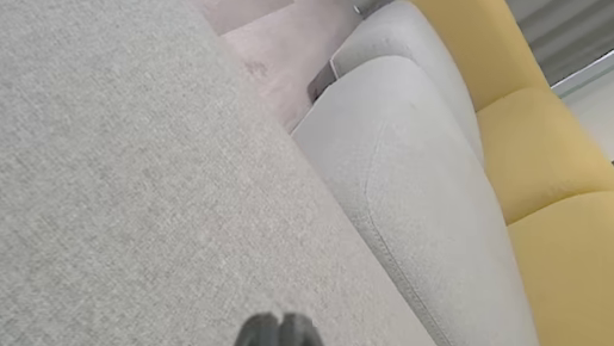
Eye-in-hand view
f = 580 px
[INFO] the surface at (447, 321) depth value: 26 in
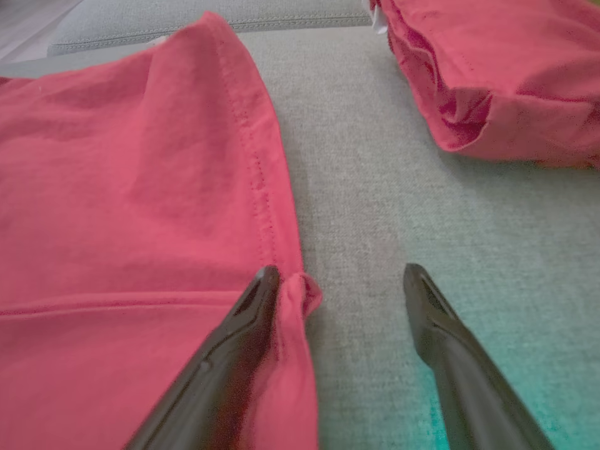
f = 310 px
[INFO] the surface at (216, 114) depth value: 6 in
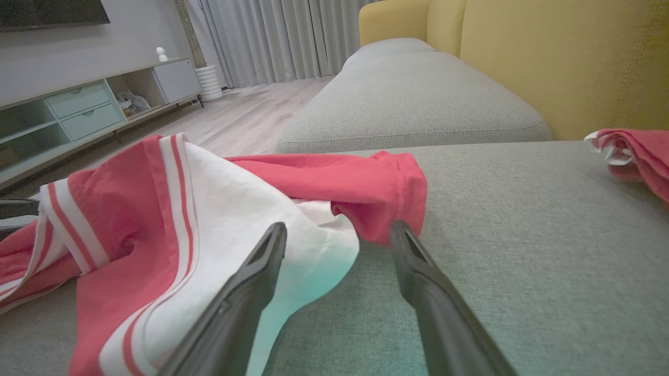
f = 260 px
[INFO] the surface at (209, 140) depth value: 69 in
